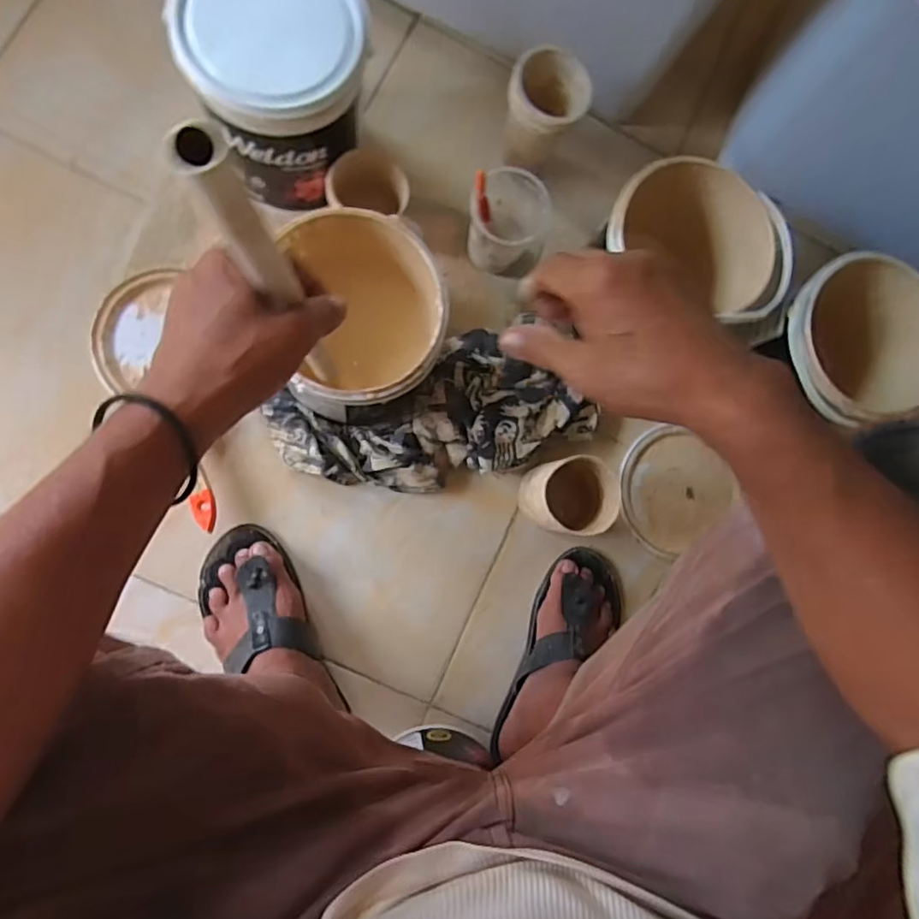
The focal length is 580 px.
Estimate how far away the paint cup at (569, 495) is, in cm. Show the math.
Edge pixels: (518, 495), (620, 495)
True size ≈ 12.1 cm
Size in the image = 620 - 518 = 102 px
Distance from the camera = focal length * true size / size in the image = 580 * 12.1 / 102 = 68.8 cm
